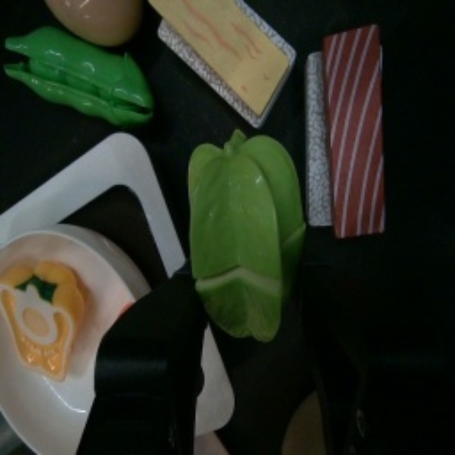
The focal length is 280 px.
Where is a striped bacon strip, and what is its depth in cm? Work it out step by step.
Position in the image: (352, 57)
Endpoints: (329, 132), (381, 130)
Span in the image = √((381 - 329)² + (132 - 130)²) = 52 px
Actual span ≈ 2.4 cm
Depth = focal length · actual span / span in the image = 280 · 2.4 / 52 = 12.9 cm
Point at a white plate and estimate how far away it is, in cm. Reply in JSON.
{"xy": [50, 416], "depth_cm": 17.3}
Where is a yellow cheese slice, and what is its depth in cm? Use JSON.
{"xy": [221, 32], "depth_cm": 13.9}
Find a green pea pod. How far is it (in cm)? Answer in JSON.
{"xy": [61, 66], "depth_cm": 16.2}
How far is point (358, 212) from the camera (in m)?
0.139
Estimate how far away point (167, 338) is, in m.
0.074
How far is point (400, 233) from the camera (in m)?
0.163
